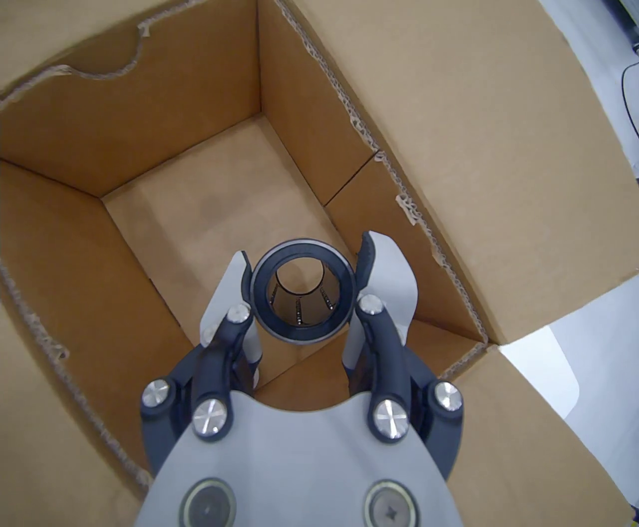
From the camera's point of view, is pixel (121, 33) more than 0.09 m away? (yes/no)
Yes

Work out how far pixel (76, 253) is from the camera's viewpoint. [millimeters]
Approx. 184 mm

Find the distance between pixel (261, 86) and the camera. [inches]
Approx. 9.6 in

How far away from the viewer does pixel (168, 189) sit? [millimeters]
Approx. 271 mm

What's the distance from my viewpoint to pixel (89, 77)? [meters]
Approx. 0.143 m

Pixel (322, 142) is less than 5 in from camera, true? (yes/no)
No

